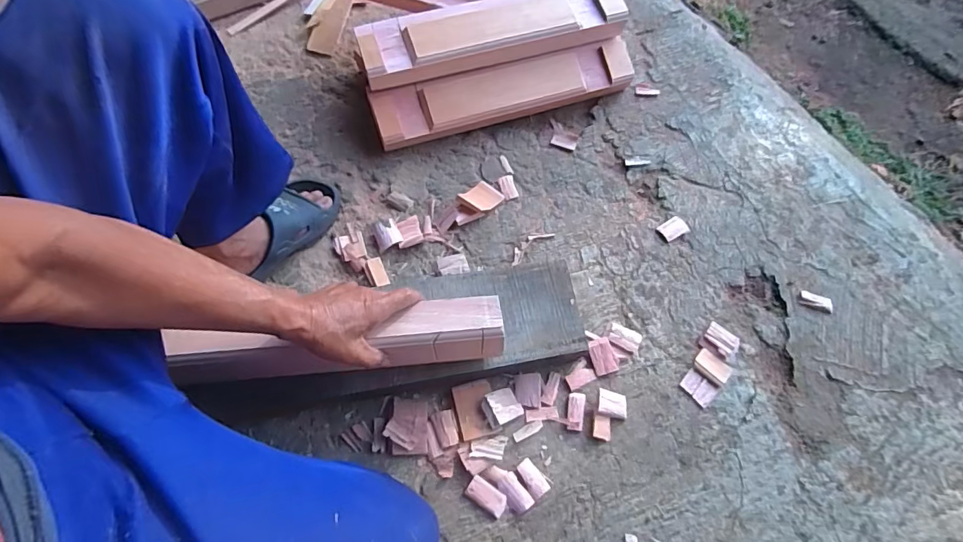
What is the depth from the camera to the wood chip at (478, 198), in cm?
84.1
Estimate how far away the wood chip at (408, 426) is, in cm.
68.1
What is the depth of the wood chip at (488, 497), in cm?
65.2
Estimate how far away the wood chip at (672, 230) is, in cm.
84.1
